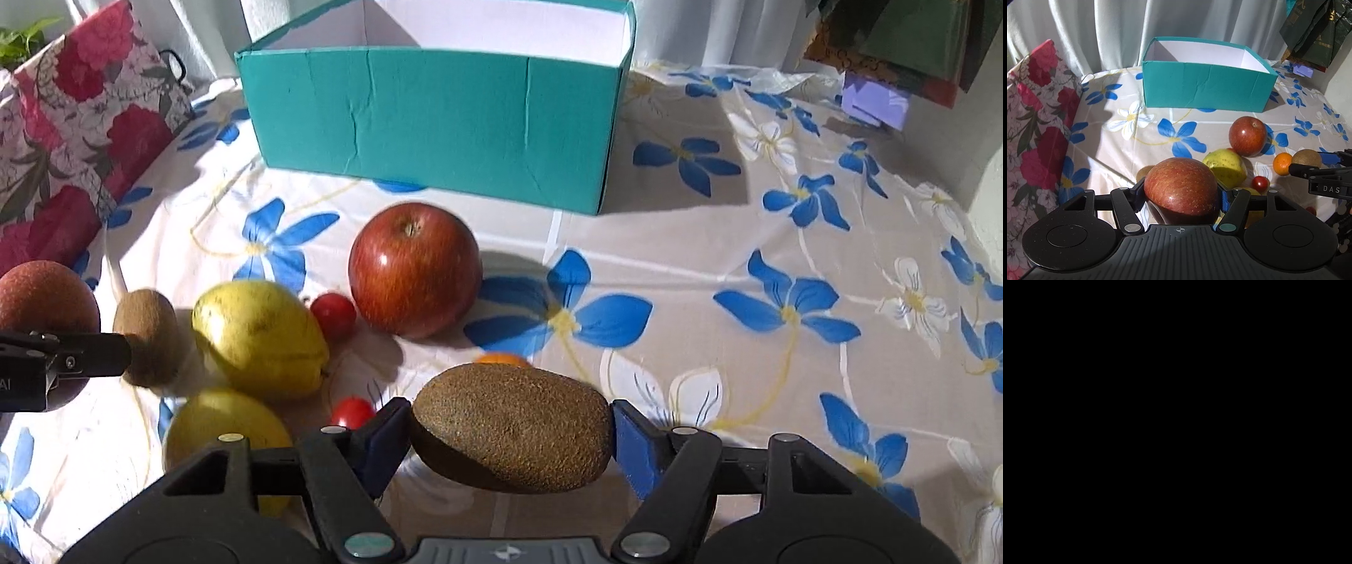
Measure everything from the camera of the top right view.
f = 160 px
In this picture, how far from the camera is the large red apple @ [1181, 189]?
Somewhere near 97 mm.

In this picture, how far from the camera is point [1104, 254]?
Somewhere near 42 mm.

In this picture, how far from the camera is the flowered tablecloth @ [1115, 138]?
Somewhere near 286 mm.

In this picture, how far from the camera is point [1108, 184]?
Somewhere near 226 mm.

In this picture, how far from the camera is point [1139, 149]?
Somewhere near 272 mm.

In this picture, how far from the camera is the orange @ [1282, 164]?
Somewhere near 232 mm.

